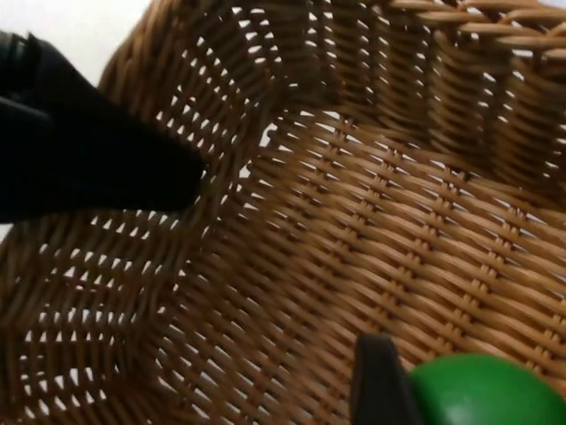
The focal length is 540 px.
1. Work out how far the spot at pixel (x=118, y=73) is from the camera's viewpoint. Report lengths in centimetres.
about 15.9 centimetres
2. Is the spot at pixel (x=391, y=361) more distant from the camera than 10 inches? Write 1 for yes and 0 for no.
0
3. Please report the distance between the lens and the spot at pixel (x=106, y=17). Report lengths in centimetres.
about 30.7 centimetres
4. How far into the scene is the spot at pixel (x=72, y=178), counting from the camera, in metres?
about 0.150 metres
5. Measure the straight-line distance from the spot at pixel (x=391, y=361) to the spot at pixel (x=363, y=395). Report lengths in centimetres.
about 1.4 centimetres
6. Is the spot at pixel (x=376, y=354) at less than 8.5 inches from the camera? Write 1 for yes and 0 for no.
1
